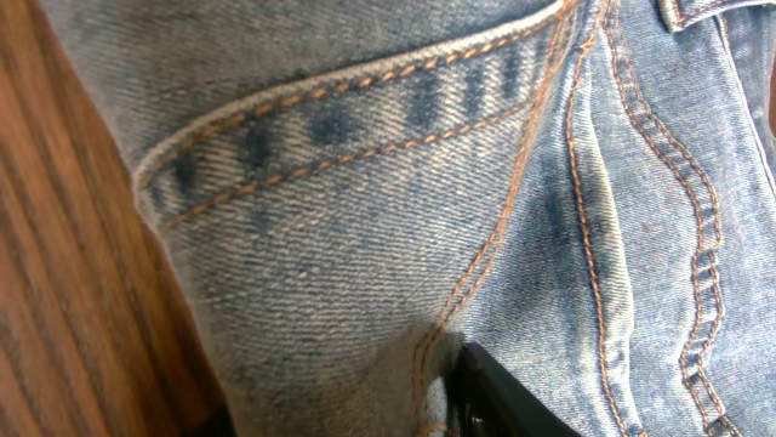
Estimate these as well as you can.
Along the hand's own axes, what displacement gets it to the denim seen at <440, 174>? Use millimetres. Move 11 mm to the right, 45 mm up and 6 mm forward.
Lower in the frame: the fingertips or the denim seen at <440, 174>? In the frame, the fingertips appear lower than the denim seen at <440, 174>.
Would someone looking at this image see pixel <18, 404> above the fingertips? No.
